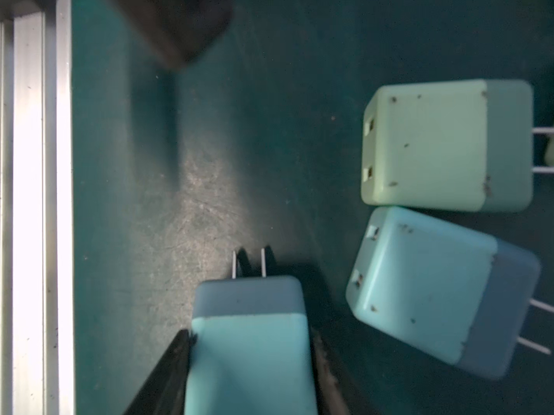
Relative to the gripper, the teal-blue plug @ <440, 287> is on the right.
